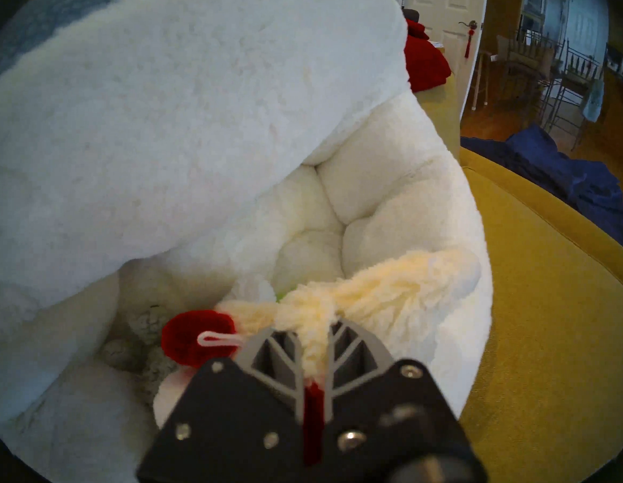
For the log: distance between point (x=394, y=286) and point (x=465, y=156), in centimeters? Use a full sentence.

The Euclidean distance from point (x=394, y=286) to point (x=465, y=156) measures 71.3 centimetres.

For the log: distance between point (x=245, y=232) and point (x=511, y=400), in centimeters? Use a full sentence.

The Euclidean distance from point (x=245, y=232) to point (x=511, y=400) measures 35.5 centimetres.

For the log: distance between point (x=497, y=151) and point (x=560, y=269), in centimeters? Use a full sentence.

The Euclidean distance from point (x=497, y=151) to point (x=560, y=269) measures 198.4 centimetres.

